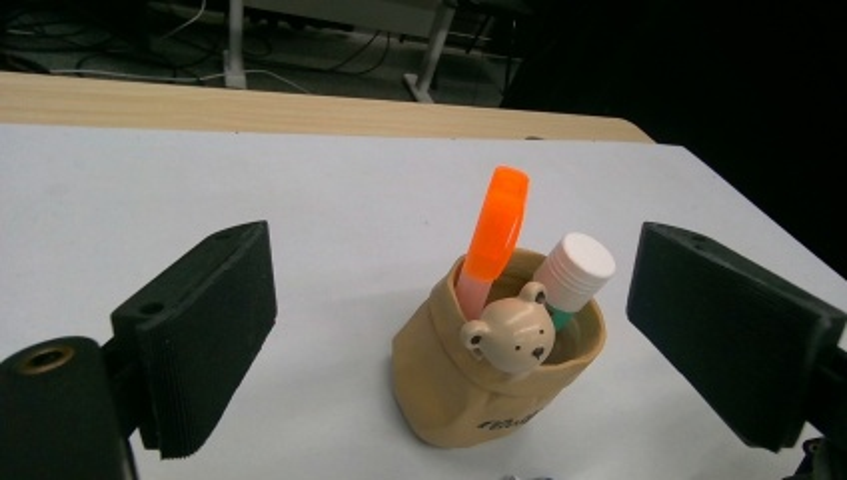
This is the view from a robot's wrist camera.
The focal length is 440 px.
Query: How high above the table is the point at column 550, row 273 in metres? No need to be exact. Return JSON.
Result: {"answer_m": 0.09}
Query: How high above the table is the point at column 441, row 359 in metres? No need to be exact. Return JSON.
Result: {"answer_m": 0.06}
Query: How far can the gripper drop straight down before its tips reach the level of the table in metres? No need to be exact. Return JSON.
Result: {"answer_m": 0.14}
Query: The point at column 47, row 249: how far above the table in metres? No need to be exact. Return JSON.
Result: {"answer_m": 0.00}
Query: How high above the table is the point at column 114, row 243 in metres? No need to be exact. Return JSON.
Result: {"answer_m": 0.00}
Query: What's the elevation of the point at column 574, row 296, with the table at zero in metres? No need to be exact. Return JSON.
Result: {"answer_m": 0.09}
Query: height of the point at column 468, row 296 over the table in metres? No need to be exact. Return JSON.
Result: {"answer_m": 0.08}
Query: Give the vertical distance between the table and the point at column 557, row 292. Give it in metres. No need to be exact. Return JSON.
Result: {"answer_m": 0.09}
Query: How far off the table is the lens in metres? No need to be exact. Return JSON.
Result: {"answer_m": 0.21}
